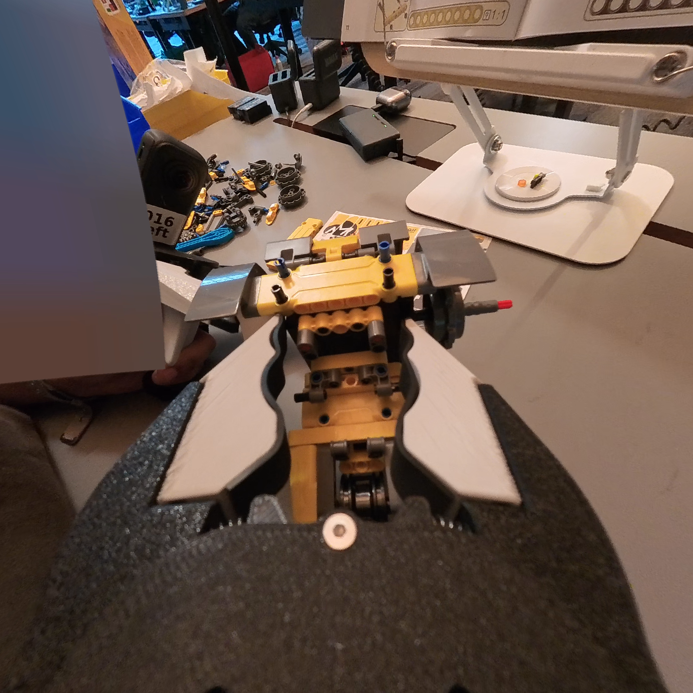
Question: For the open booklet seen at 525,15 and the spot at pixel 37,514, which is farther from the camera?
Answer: the spot at pixel 37,514

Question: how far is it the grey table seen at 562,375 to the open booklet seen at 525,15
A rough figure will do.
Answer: 0.23 m

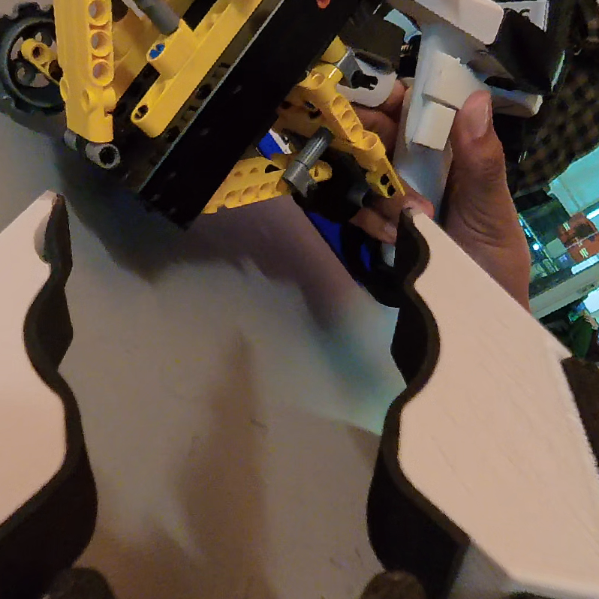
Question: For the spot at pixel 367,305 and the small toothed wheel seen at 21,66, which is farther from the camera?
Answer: the spot at pixel 367,305

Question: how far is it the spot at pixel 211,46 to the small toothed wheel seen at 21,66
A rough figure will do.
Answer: 0.08 m

